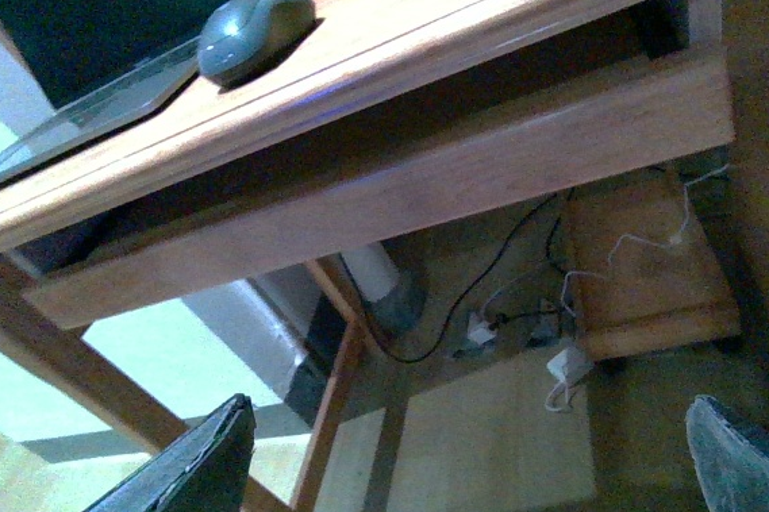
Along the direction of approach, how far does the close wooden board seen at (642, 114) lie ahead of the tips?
7.2 inches

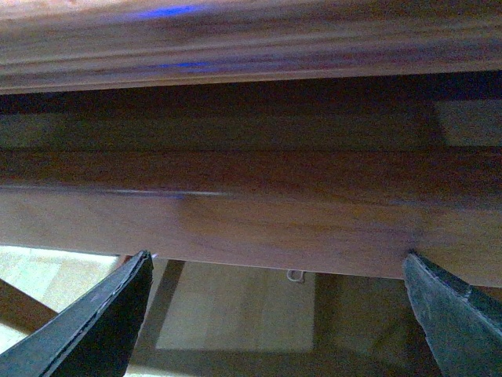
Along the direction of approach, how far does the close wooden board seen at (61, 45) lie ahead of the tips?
0.2 inches

